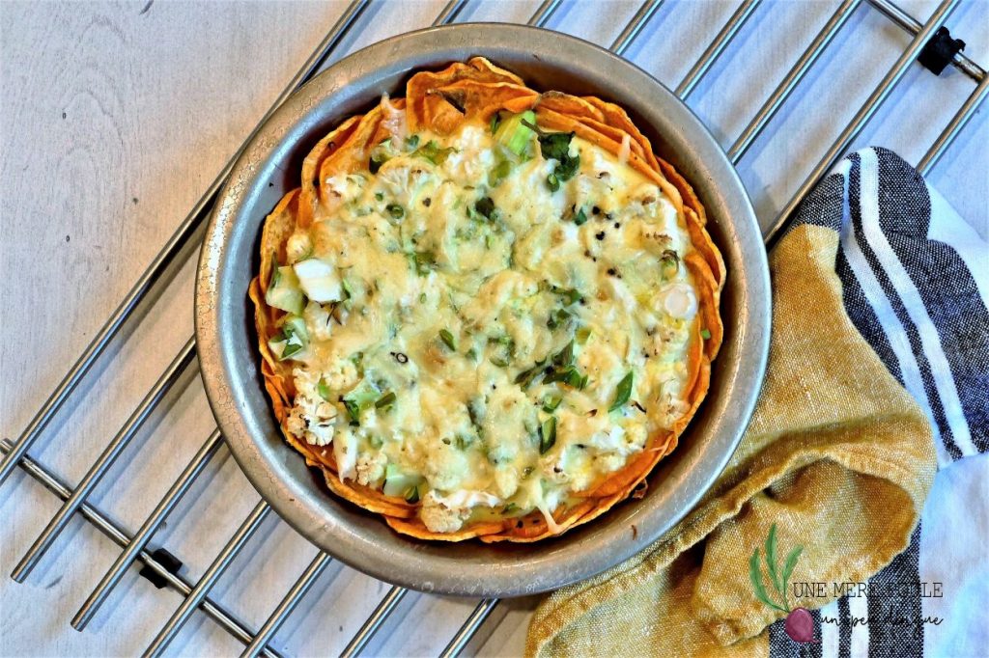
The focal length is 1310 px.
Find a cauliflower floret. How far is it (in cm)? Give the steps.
Pixel: (452, 508)
Opposite edges: (420, 518), (496, 496)
Size in pixels = sqrt((496 - 420)^2 + (518 - 496)^2) = 79 px
Real size: about 3.2 cm
Distance from the camera = focal length * real size / size in pixels = 1310 * 3.2 / 79 = 53.1 cm
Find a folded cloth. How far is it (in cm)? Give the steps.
Pixel: (815, 441)
Opposite edges: (685, 654), (946, 207)
Size in pixels = sqrt((946 - 685)^2 + (654 - 207)^2) = 518 px
Real size: about 22.3 cm
Distance from the camera = focal length * real size / size in pixels = 1310 * 22.3 / 518 = 56.4 cm
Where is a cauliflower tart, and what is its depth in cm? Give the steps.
Pixel: (488, 306)
Opposite edges: (444, 535), (527, 89)
Size in pixels = sqrt((527 - 444)^2 + (535 - 89)^2) = 454 px
Real size: about 18.3 cm
Distance from the camera = focal length * real size / size in pixels = 1310 * 18.3 / 454 = 52.8 cm
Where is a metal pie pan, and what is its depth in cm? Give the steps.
Pixel: (243, 356)
Opposite edges: (196, 300), (766, 328)
Size in pixels = sqrt((766 - 196)^2 + (328 - 300)^2) = 571 px
Real size: about 23.3 cm
Distance from the camera = focal length * real size / size in pixels = 1310 * 23.3 / 571 = 53.5 cm
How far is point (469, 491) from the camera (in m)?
0.53
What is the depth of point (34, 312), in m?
0.61
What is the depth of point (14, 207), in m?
0.62
